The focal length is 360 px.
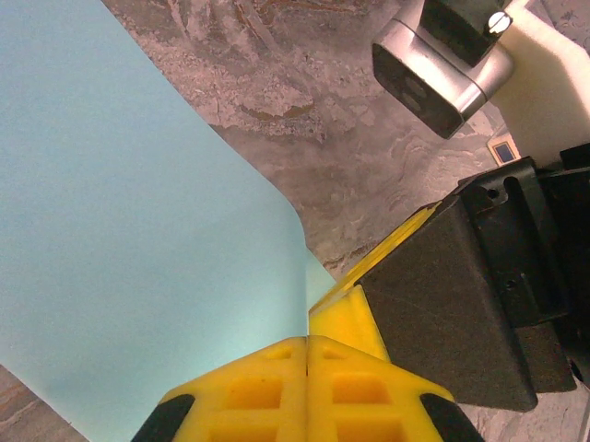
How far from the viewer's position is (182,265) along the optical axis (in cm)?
12.9

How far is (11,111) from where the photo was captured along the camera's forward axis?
0.367 ft

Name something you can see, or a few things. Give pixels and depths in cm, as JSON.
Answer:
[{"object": "sheet", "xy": [138, 231], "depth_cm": 12.4}]

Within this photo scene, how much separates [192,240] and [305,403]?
0.086m

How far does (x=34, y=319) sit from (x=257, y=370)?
0.248ft

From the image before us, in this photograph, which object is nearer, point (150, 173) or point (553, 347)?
point (553, 347)

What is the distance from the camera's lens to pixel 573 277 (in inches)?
3.65

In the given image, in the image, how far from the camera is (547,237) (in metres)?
0.097

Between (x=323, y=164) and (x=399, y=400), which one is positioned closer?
(x=399, y=400)

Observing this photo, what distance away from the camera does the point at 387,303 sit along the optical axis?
0.105m

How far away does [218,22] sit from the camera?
16.0 centimetres

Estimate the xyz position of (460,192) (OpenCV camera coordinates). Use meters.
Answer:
(0.046, -0.008, 0.103)

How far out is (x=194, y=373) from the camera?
12.3cm

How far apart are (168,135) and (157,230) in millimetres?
37

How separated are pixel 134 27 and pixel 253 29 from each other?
0.054 m

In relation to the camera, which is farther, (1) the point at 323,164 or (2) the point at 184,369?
(1) the point at 323,164

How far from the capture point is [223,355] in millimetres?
130

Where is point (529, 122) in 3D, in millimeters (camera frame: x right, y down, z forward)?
(75, -32, 116)
